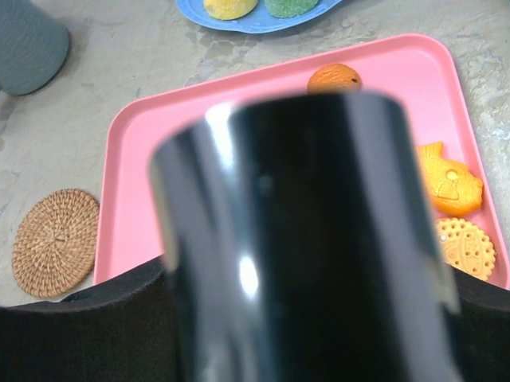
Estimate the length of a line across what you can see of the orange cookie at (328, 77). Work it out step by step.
Real size ≈ 4.1 cm
Opposite edges: (309, 79), (358, 75)
Size in the image = √((358 − 309)² + (79 − 75)²) = 49 px
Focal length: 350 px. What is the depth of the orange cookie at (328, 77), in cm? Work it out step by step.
Depth = focal length × real size ÷ size in the image = 350 × 4.1 ÷ 49 = 29.3 cm
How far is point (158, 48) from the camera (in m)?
0.358
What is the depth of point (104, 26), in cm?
38.9
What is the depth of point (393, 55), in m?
0.284
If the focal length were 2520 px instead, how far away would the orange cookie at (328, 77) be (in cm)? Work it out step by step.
Depth = focal length × real size ÷ size in the image = 2520 × 4.1 ÷ 49 = 210.9 cm
